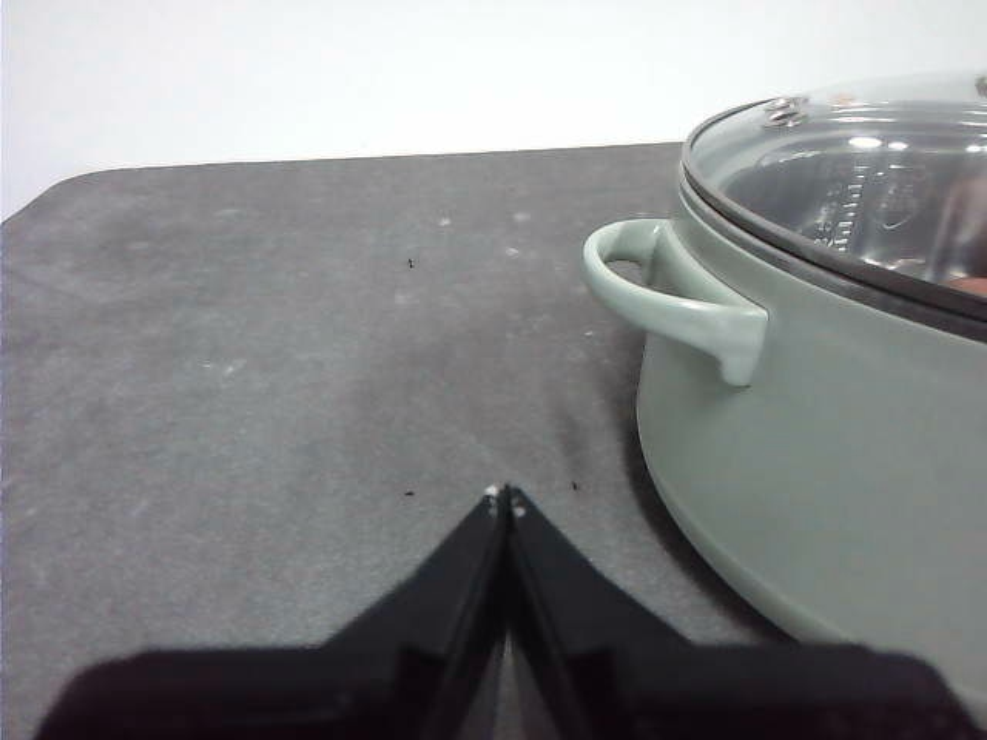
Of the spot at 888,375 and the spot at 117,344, the spot at 117,344 is lower.
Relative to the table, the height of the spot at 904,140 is 12 cm.
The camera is 21 cm above the table.
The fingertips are 12 cm off the table.
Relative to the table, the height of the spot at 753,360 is 11 cm.
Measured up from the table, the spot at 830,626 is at 4 cm.
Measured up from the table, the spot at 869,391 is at 11 cm.
